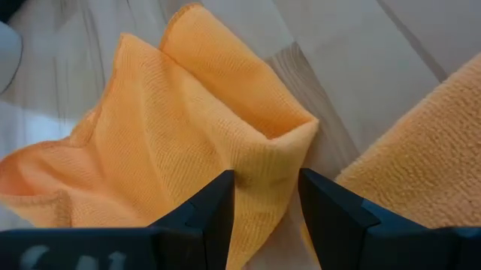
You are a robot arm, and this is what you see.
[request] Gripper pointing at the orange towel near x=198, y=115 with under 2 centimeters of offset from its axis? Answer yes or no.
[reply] no
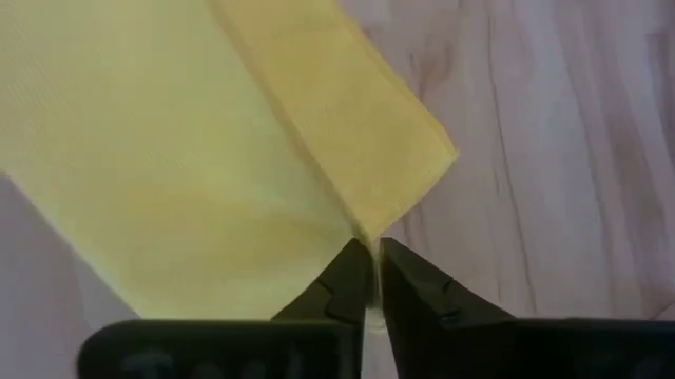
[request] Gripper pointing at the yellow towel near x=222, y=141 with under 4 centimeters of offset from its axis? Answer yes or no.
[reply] no
